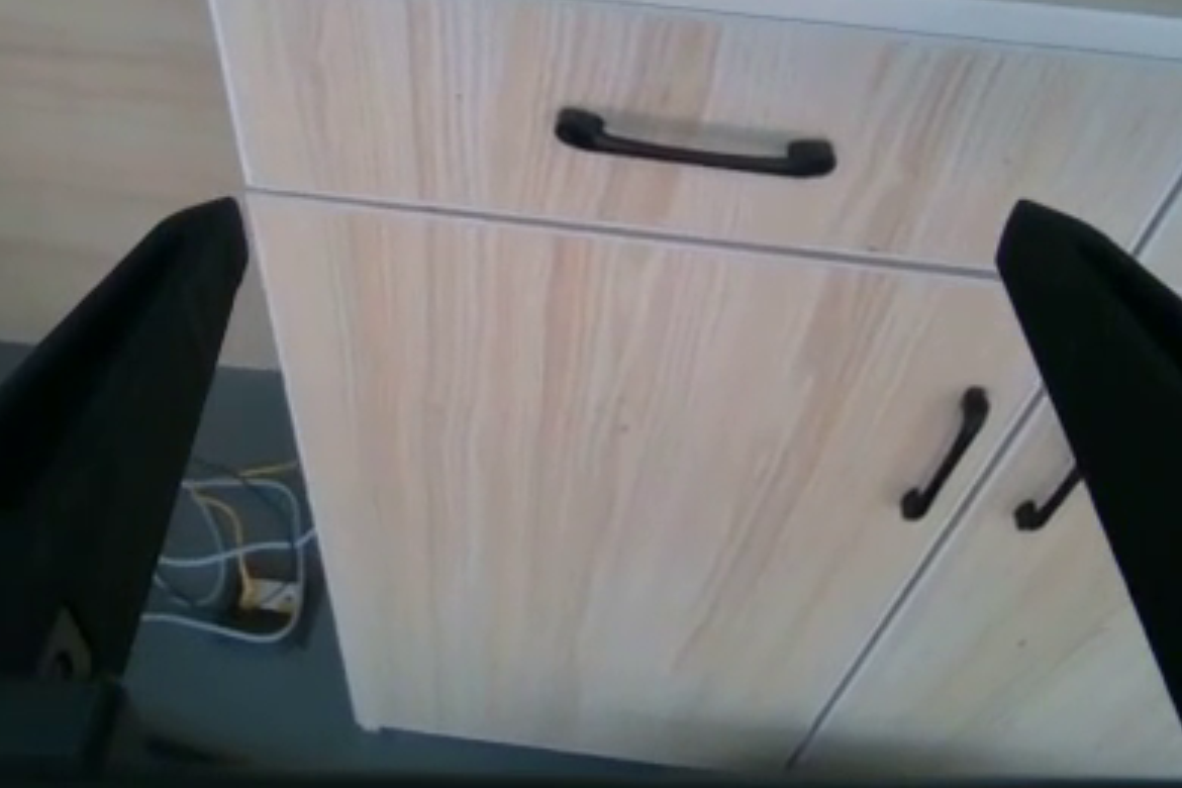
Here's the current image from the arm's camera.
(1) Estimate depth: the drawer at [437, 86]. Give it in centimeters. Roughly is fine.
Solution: 45 cm
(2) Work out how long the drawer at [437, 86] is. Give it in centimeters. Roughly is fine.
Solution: 43 cm
